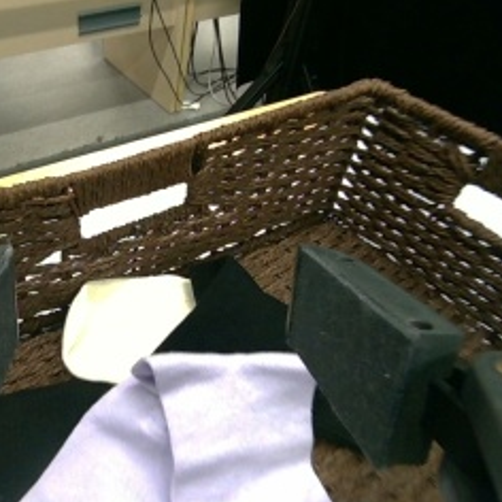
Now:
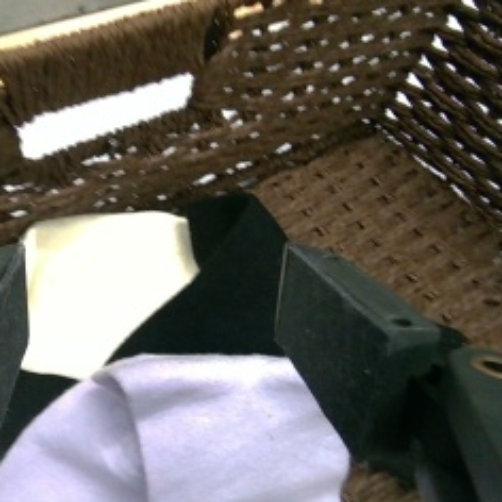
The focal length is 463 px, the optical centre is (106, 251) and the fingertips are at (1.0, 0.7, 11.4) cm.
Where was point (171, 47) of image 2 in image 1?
[171, 168]
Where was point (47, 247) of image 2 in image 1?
[95, 298]
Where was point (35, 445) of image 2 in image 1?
[92, 424]
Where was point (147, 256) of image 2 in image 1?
[163, 303]
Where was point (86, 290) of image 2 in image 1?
[121, 326]
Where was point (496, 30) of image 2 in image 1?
[385, 149]
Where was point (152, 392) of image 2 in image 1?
[170, 371]
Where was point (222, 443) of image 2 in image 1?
[218, 410]
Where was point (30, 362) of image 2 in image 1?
[85, 372]
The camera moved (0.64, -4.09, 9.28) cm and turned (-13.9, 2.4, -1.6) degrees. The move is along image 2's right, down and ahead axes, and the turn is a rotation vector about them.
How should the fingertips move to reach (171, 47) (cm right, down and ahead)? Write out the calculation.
Match in image 1: (171, 168)
Lens distortion: small, but the shift is too small to rely on once the turn is undone
Depth by eye ≈ 16.9 cm
Right of the camera = (x - centre x) × depth / focal length = (171 - 106) × 16.9 / 463 = 2.4 cm
Down from the camera = (y - centre y) × depth / focal length = (47 - 251) × 16.9 / 463 = -7.4 cm
Offset = (right, down, depth) - fingertips = (2.4, -7.4, 16.9) - (1.0, 0.7, 11.4) = (1.4, -8.1, 5.5) cm
Between the fingers? no
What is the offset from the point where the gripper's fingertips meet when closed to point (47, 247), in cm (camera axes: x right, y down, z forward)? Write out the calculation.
Match in image 1: (95, 298)
Lens distortion: small
With the camera's turn undone = (95, 298) rotated by (13.9, -2.4, 1.6) degrees = (76, 184)
Parallax in y = 184 - 247 = -63 px
Pixels from centre = 184 - 251 = -67 px
Depth = (focal length × move down - pixels from centre × move ahead) / parallax = (463 × (-4.09) - (-67) × 9.28) / (-63) = (-1893.67 - (-621.76)) / (-63) = -1271.91 / (-63) = 20.2 cm
Right of the camera = (x - centre x) × depth / focal length = (47 - 106) × 20.2 / 463 = -2.6 cm
Down from the camera = (y - centre y) × depth / focal length = (247 - 251) × 20.2 / 463 = -0.2 cm
Offset = (right, down, depth) - fingertips = (-2.6, -0.2, 20.2) - (1.0, 0.7, 11.4) = (-3.6, -0.9, 8.8) cm
Between the fingers? no
